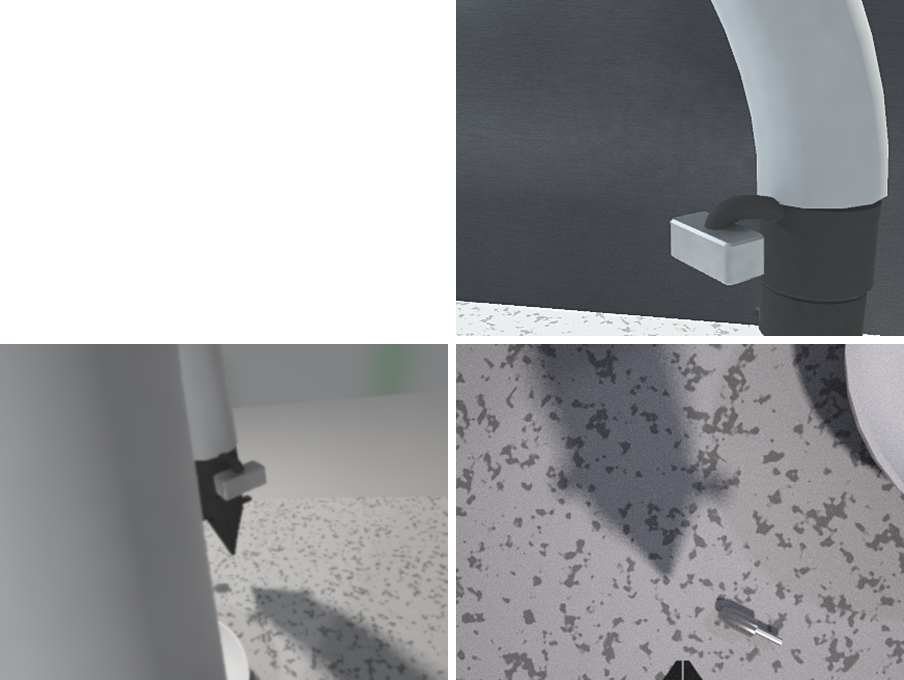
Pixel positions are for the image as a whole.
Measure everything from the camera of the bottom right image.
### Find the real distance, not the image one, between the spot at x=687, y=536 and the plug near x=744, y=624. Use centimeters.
6.0 centimeters

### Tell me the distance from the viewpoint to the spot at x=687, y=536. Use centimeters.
20.0 centimeters

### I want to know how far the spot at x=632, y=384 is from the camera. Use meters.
0.199 meters

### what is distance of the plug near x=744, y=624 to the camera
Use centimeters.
18.9 centimeters

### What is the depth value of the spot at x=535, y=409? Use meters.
0.204 meters

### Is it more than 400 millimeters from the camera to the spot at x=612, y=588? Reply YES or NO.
NO

